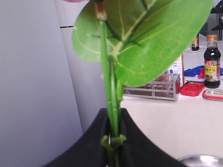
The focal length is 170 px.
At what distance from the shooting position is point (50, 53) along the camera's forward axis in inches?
34.18

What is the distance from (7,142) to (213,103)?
810mm

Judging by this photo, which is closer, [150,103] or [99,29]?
[99,29]

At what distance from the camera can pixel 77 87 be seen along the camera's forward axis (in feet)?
3.82

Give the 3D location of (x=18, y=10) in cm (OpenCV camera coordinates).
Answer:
(-37.3, -26.6, 70.6)

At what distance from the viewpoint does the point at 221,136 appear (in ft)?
1.66

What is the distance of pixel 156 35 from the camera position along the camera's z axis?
10.1cm

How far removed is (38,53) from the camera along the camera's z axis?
796 millimetres

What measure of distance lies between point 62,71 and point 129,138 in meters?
0.92

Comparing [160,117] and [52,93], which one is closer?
[160,117]

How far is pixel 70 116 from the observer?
100.9cm

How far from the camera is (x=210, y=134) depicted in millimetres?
522

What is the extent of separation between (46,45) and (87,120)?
0.64m

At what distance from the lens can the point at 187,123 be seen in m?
0.59

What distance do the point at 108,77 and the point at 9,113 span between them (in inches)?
27.25

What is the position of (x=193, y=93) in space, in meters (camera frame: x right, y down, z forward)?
(0.365, 0.078, 0.764)

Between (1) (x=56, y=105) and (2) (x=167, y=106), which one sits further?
(1) (x=56, y=105)
